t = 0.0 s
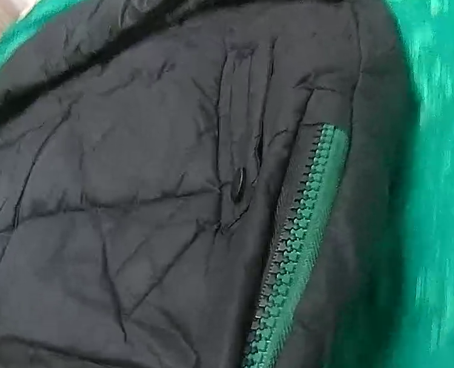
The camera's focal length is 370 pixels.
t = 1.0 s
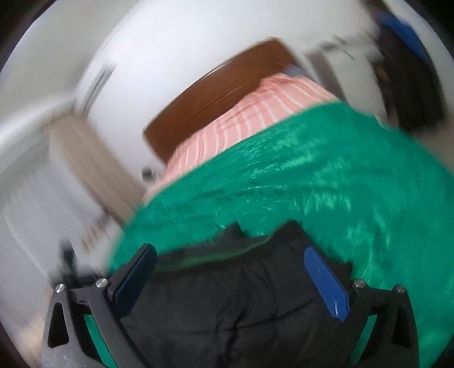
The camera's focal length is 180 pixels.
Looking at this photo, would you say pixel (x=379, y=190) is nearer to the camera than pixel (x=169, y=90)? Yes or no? Yes
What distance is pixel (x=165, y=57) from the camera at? 131.0 centimetres
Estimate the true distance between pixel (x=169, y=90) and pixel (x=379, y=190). 190.0 centimetres
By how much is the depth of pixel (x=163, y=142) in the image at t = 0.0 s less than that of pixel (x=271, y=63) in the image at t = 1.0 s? 100.5 centimetres
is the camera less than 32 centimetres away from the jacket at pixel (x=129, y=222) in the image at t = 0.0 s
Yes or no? Yes
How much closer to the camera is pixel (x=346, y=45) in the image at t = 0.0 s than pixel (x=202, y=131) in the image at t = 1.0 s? 131.2 centimetres
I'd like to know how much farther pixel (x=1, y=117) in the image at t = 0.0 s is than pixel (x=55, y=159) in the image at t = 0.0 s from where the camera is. 14.8 centimetres
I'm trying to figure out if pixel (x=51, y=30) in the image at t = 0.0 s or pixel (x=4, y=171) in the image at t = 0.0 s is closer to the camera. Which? Pixel (x=4, y=171) in the image at t = 0.0 s
